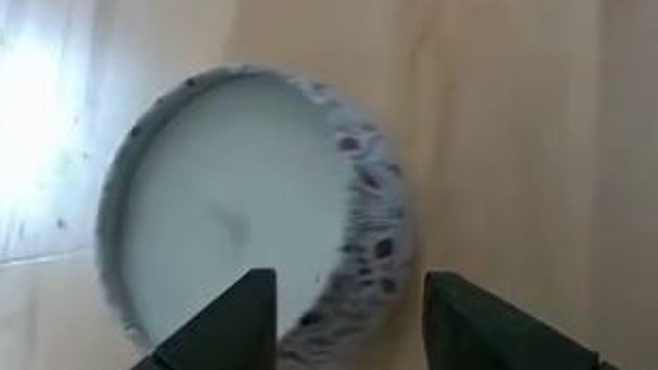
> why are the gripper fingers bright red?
they aren't red, they're black
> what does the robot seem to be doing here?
it seems to be reaching for the round patterned container on the wooden surface.
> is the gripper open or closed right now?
the gripper is open, with a gap between its two fingers.
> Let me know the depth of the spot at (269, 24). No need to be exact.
It's roughly 18 centimetres from the lens.
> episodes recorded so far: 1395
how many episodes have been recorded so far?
1395 episodes
